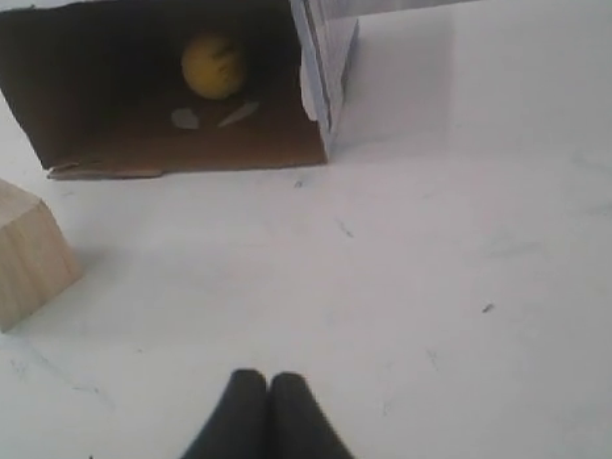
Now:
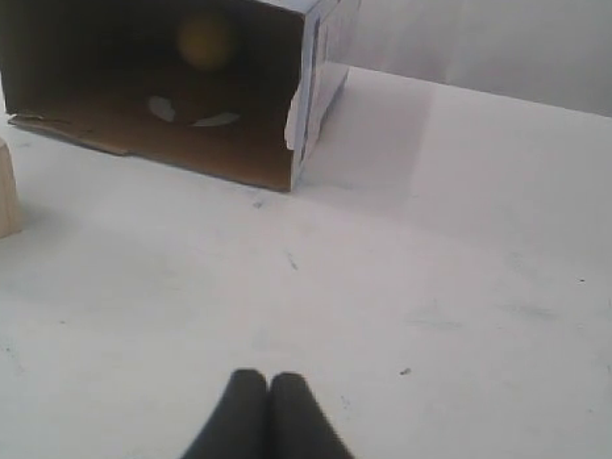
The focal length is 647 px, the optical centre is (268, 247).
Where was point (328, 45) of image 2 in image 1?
[323, 5]
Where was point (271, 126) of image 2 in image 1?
[291, 103]
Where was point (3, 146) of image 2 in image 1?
[40, 203]
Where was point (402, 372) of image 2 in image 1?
[484, 310]
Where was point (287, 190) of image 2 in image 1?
[324, 160]
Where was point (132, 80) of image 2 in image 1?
[151, 102]
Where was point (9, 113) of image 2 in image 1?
[47, 169]
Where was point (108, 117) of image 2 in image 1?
[137, 144]
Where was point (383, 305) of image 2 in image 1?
[448, 247]
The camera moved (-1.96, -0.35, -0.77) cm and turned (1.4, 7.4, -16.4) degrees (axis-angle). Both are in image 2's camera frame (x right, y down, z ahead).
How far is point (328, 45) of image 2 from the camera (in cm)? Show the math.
Match in image 1: (323, 5)
Lens distortion: small
With the camera's turn undone = (323, 5) rotated by (-1.4, -7.4, 16.4) degrees = (303, 38)
Parallax in x = 303 − 328 = -25 px
Pixels from centre = 303 − 268 = 35 px
Depth = (focal length × move right − pixels from centre × move ahead) / parallax = (647 × (-1.96) − 35 × (-0.77)) / (-25) = (-1268.12 − (-26.95)) / (-25) = -1241.17 / (-25) = 49.6 cm
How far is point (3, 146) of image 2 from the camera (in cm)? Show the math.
Match in image 1: (40, 203)
Lens distortion: small
With the camera's turn undone = (40, 203) rotated by (-1.4, -7.4, 16.4) degrees = (-36, 139)
Parallax in x = -36 − 3 = -39 px
Pixels from centre = -36 − 268 = -304 px
Depth = (focal length × move right − pixels from centre × move ahead) / parallax = (647 × (-1.96) − (-304) × (-0.77)) / (-39) = (-1268.12 − 234.08) / (-39) = -1502.2 / (-39) = 38.5 cm
